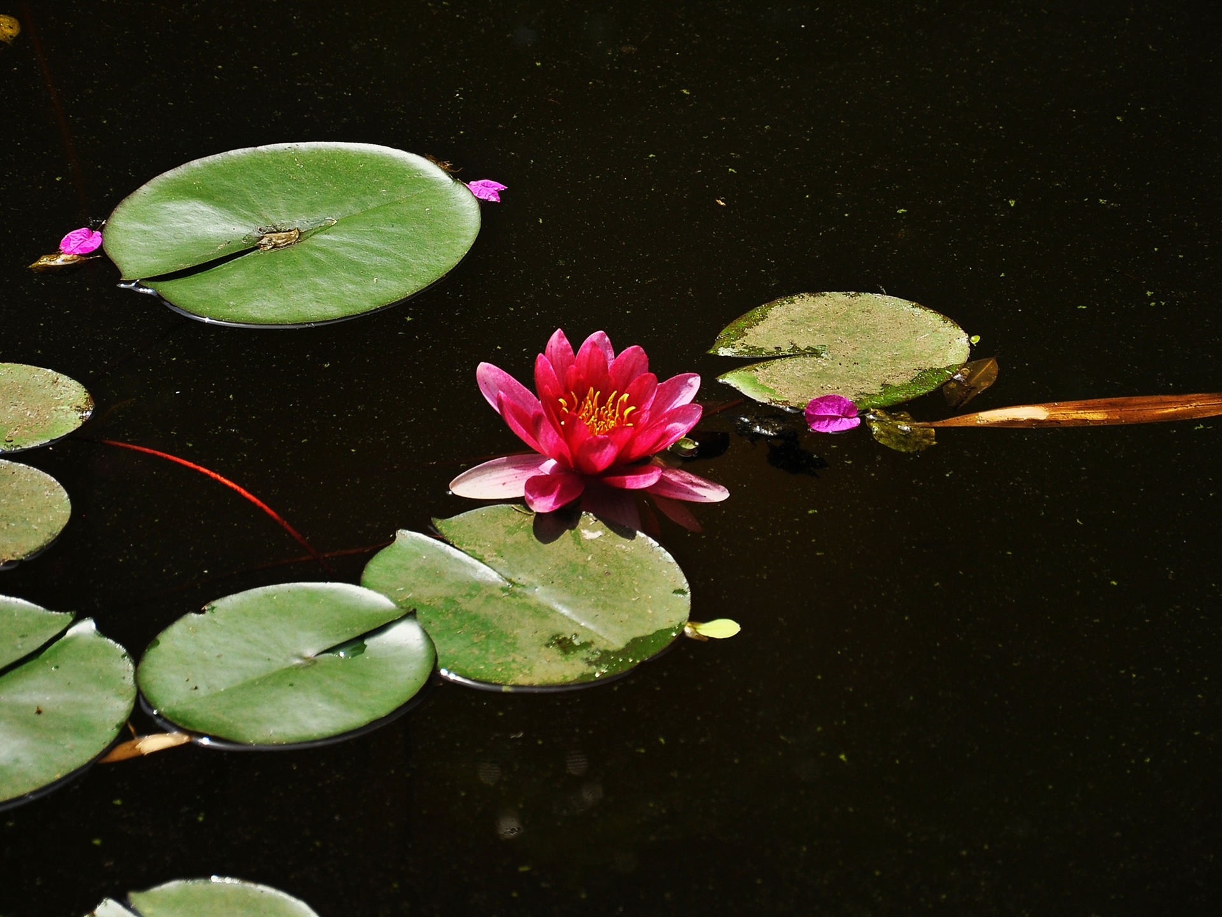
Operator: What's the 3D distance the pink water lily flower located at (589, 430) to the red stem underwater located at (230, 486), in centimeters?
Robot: 16.6 centimeters
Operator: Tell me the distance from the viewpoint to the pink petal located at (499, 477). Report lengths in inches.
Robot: 23.5 inches
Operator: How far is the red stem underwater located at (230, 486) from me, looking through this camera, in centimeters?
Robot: 60.5 centimeters
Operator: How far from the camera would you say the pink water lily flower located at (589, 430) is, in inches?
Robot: 23.3 inches
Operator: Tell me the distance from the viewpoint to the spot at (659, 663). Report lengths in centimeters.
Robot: 55.4 centimeters
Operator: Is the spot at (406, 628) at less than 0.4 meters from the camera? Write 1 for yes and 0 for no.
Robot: 0
